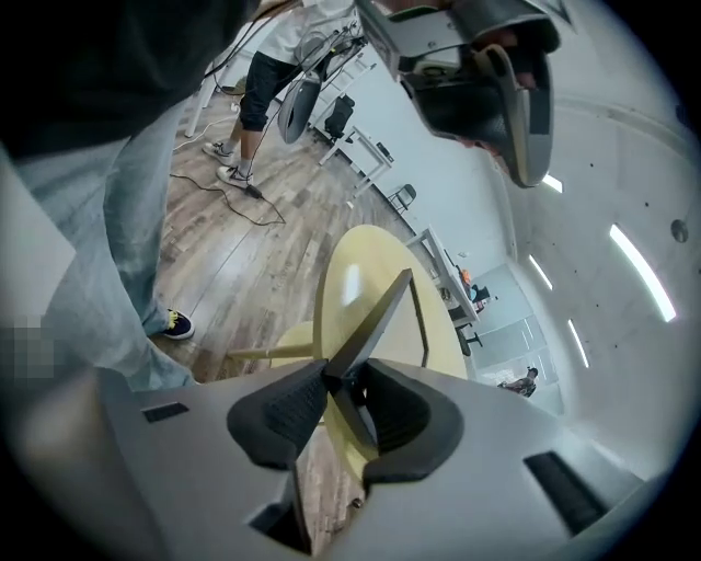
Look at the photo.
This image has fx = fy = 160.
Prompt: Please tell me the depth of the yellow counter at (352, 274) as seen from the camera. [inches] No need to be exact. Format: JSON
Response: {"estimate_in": 9}

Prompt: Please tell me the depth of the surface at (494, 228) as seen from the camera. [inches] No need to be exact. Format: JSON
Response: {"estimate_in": 163}

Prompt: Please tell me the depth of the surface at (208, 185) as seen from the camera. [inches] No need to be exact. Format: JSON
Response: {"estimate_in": 31}

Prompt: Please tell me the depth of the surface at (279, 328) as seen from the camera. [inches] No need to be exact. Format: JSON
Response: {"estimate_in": 32}

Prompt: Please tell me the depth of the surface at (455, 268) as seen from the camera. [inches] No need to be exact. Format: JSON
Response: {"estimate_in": 52}

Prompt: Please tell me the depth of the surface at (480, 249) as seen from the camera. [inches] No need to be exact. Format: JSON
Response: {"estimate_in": 188}

